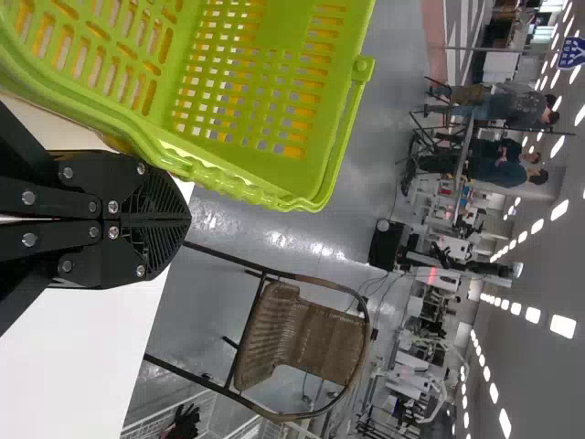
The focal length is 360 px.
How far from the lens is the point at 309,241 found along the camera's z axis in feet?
8.69

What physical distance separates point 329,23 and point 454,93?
5412 mm

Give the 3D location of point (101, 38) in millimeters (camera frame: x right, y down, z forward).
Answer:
(-165, -151, 301)

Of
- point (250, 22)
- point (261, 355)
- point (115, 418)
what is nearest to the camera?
point (250, 22)

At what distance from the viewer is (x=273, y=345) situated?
61.42 inches

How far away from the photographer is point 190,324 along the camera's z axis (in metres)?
1.66

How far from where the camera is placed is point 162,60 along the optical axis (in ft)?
1.17

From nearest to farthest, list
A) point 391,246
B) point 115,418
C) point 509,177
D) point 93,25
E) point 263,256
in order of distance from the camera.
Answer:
1. point 93,25
2. point 115,418
3. point 263,256
4. point 391,246
5. point 509,177

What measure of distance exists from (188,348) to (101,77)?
5.263 feet

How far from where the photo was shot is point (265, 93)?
333 mm

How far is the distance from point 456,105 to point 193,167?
5.53m

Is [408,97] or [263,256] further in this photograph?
[408,97]

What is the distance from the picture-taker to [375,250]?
4.26 m

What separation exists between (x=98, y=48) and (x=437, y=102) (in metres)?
5.70

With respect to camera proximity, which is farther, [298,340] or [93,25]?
[298,340]

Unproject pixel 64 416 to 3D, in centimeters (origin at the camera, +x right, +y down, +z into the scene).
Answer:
(-24.9, 21.4, 38.3)

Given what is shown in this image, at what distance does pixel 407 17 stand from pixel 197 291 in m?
3.43

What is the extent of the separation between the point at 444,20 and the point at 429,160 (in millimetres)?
1936

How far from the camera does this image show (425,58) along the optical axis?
4576 mm

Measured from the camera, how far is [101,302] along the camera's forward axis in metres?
0.39

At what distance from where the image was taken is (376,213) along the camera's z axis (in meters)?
4.18

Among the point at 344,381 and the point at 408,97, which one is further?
the point at 408,97

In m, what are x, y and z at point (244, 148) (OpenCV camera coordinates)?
(-0.048, -0.063, 0.331)
